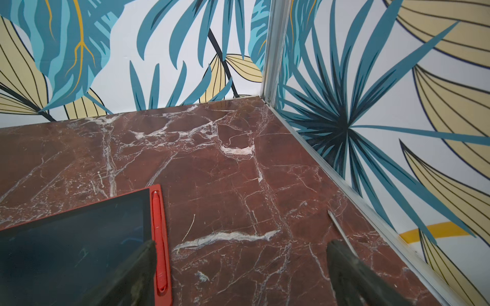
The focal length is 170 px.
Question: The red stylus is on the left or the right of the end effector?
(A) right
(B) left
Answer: B

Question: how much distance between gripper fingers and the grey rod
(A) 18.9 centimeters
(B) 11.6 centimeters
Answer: A

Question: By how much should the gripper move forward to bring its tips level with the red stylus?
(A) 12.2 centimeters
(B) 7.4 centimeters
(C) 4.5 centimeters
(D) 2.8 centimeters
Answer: A

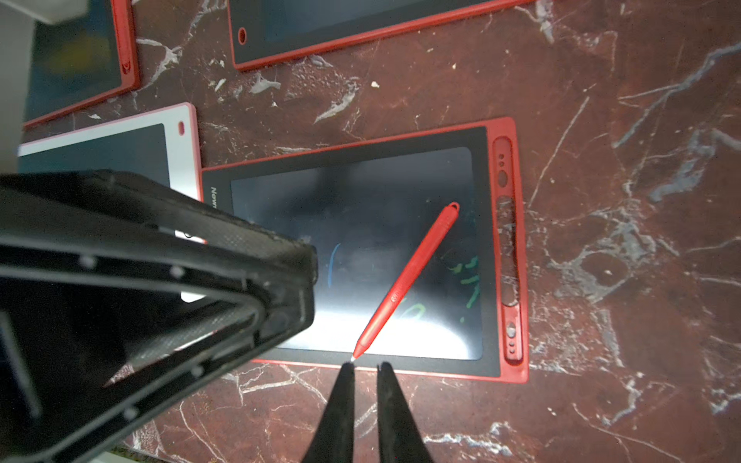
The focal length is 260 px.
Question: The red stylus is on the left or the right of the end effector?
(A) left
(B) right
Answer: B

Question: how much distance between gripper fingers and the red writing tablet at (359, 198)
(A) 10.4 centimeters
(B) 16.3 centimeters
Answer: A

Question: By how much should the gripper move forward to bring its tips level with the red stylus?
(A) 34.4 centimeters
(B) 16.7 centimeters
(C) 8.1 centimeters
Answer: C

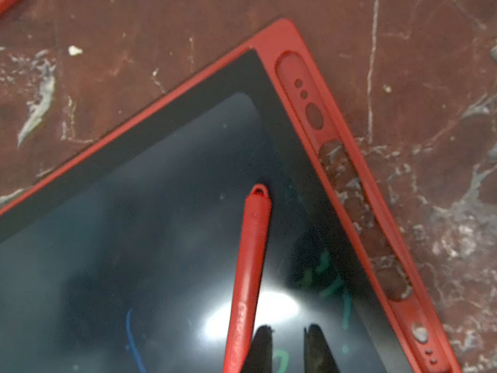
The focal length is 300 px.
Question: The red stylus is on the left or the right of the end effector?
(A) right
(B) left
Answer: B

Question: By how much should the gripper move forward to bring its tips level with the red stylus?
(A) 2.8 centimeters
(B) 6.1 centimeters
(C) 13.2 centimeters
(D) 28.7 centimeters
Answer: A

